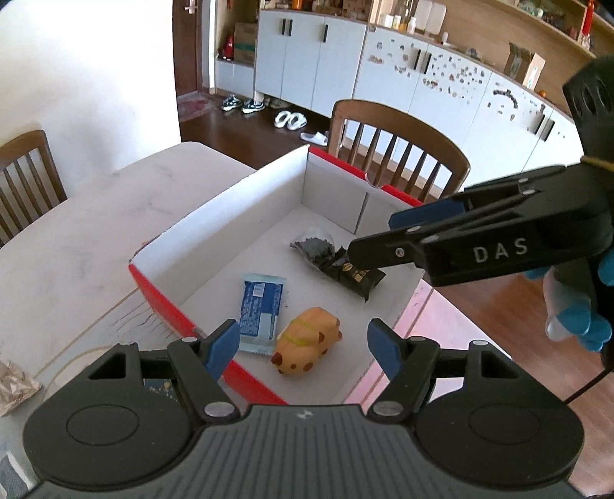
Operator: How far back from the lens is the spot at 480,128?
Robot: 131.4 centimetres
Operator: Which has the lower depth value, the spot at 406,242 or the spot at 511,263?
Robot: the spot at 511,263
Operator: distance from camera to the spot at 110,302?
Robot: 29.4 centimetres
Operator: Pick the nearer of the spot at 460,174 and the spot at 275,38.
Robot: the spot at 460,174
